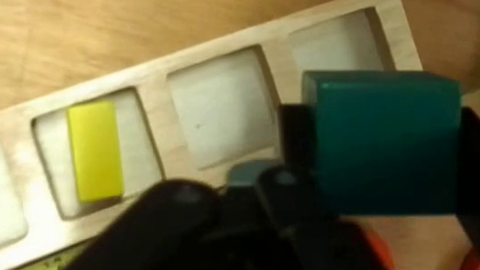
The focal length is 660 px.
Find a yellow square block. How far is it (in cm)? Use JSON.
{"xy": [95, 152], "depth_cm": 22.2}
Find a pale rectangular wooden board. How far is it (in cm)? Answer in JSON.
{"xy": [165, 123], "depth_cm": 24.5}
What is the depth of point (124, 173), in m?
0.24
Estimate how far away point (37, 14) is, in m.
0.25
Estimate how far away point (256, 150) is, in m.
0.26
